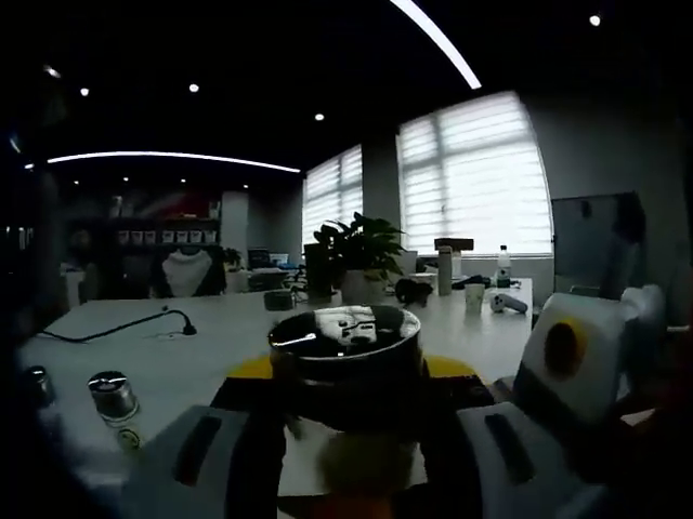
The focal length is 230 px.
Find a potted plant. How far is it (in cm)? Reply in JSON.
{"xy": [362, 248], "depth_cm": 91.1}
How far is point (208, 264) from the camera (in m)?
1.02
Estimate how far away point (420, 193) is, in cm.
248.2
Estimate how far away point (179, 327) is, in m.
0.45
